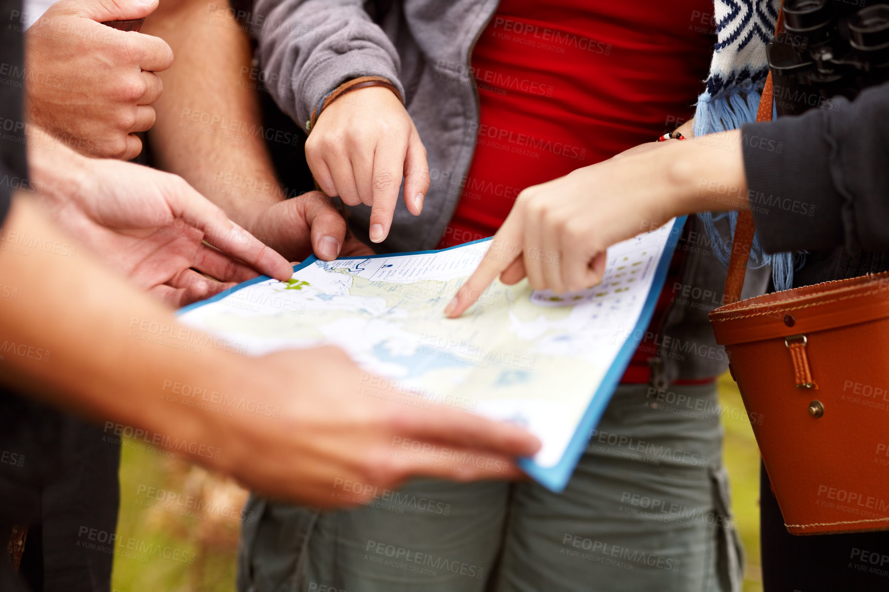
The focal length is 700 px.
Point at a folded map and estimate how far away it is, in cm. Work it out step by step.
Position in the image: (471, 349)
Edges: (183, 310), (635, 349)
Apparent size = sqrt((635 - 183)**2 + (349 - 310)**2) = 454 px
Actual size ~ 32.0 cm
Depth = focal length * actual size / apparent size = 700 * 32.0 / 454 = 49.3 cm
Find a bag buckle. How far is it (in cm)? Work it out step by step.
Position in the image: (800, 361)
Edges: (794, 335), (806, 389)
Apparent size = sqrt((806 - 794)**2 + (389 - 335)**2) = 55 px
Actual size ~ 3.9 cm
Depth = focal length * actual size / apparent size = 700 * 3.9 / 55 = 49.6 cm
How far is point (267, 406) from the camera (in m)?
0.36
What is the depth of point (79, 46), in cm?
63.0
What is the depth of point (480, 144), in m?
0.72
